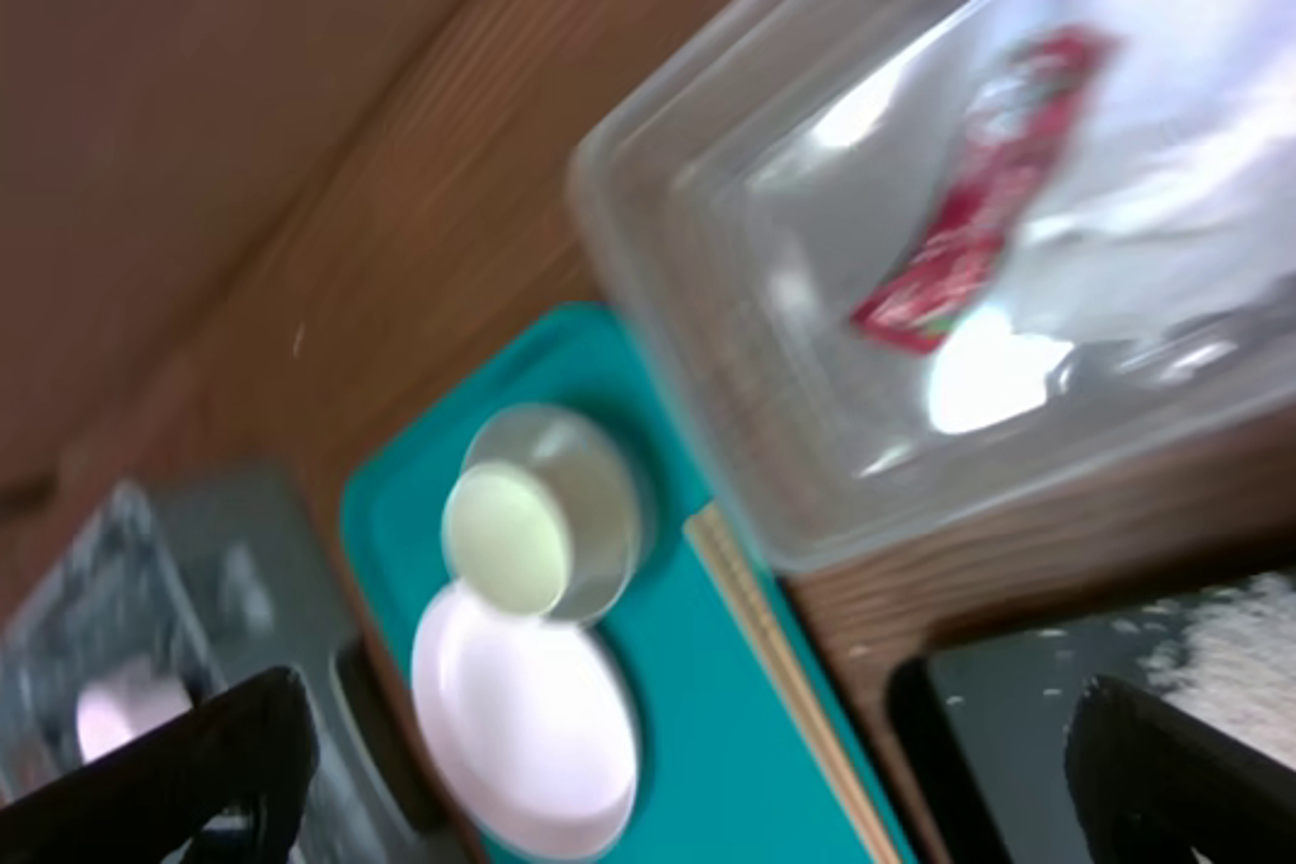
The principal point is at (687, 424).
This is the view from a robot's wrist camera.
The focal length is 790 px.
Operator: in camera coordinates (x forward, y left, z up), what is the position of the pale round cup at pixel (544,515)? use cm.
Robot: (36.0, 6.5, -4.2)
